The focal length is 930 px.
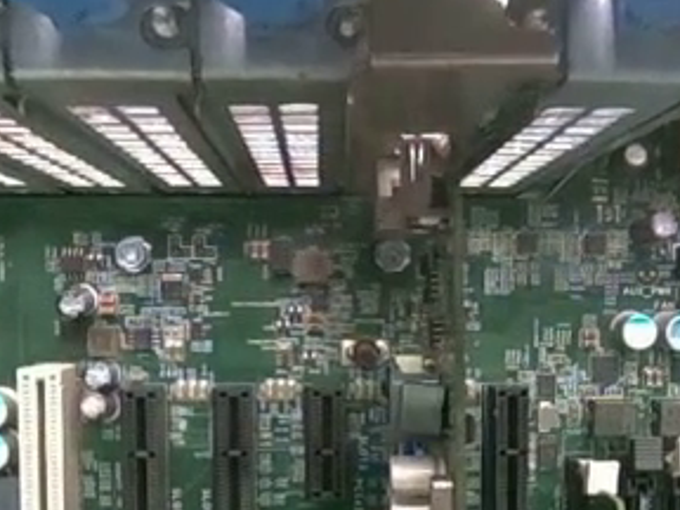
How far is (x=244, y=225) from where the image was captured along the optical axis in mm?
212

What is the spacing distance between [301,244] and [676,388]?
0.304 feet

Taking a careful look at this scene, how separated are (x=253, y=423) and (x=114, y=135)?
0.291ft

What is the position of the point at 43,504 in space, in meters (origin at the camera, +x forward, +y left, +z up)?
(0.198, 0.064, -0.054)

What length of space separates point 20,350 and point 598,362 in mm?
131

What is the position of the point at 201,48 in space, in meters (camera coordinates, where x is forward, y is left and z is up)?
(0.105, 0.015, 0.022)

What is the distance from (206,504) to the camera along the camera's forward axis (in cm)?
20.8

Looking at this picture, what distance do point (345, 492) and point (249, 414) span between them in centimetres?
2.8

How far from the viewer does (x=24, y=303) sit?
21.0 cm

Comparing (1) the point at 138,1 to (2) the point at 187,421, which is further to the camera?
(2) the point at 187,421

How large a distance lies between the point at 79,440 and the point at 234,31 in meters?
0.128

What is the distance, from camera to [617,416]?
0.208 m

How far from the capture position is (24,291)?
210 millimetres

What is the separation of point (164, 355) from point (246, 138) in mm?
82

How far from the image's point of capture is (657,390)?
8.31 inches

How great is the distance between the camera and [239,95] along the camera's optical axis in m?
0.114

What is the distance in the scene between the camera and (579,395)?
211 millimetres

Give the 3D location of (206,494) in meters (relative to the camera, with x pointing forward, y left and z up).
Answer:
(0.208, 0.030, -0.055)

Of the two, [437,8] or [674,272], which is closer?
[437,8]

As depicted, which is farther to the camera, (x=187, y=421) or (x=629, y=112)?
(x=187, y=421)

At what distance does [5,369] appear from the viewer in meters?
0.209
